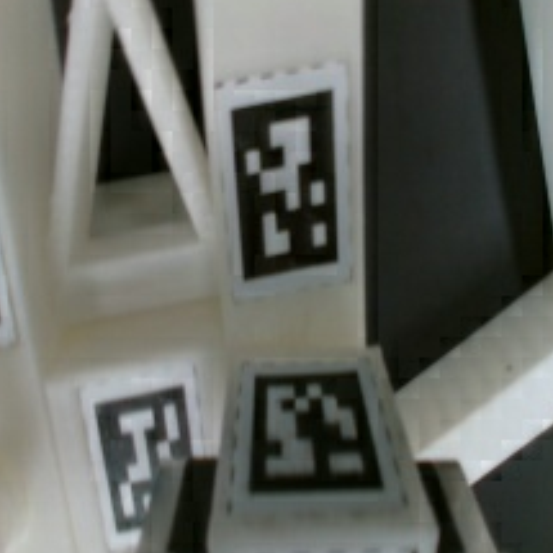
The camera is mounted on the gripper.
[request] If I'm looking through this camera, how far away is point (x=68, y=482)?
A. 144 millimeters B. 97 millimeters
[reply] B.
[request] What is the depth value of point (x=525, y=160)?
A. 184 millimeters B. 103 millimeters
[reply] A.
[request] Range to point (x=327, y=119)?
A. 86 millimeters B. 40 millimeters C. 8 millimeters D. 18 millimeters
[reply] A.
